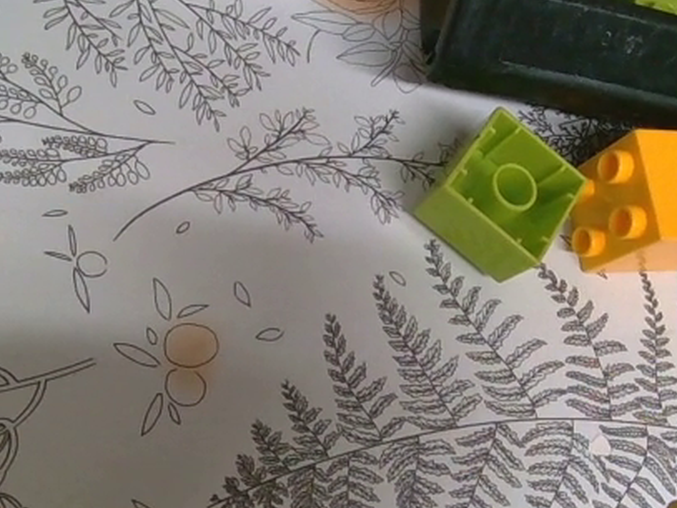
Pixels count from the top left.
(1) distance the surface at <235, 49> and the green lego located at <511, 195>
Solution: 0.086 meters
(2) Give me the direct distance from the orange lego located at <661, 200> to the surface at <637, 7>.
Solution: 0.050 meters
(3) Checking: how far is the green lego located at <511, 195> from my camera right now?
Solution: 0.177 meters
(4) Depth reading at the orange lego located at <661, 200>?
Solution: 0.172 meters
